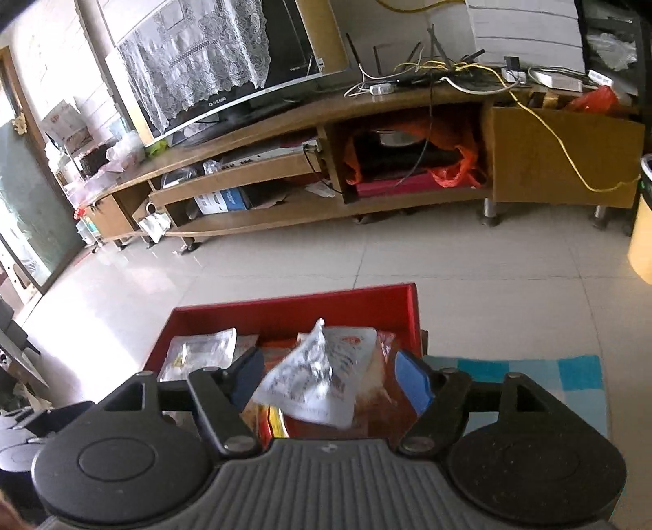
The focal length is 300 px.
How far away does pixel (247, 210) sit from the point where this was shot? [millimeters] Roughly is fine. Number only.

973

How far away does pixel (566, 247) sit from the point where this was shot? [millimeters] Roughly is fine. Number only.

626

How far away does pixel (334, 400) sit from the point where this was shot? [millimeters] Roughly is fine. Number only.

171

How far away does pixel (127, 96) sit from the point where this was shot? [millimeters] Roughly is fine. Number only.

851

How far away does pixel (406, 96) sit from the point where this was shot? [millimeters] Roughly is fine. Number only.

571

